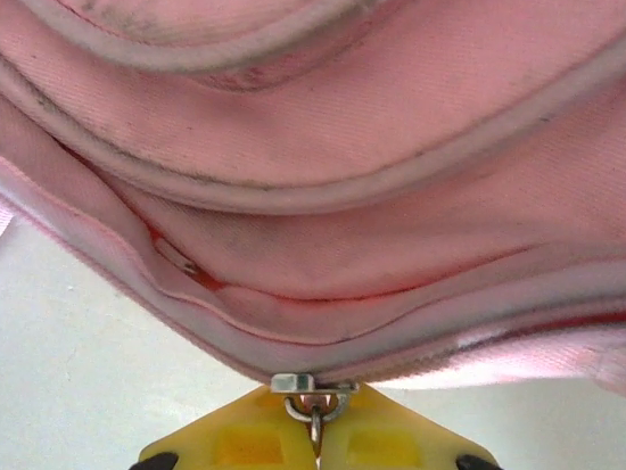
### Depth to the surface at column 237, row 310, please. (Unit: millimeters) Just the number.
84

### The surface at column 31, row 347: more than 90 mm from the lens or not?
Yes.

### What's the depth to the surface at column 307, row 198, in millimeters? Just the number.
80

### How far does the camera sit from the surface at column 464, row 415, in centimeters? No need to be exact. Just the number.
15

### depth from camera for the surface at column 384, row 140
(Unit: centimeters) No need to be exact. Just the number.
8

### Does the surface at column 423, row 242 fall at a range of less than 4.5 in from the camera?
Yes.

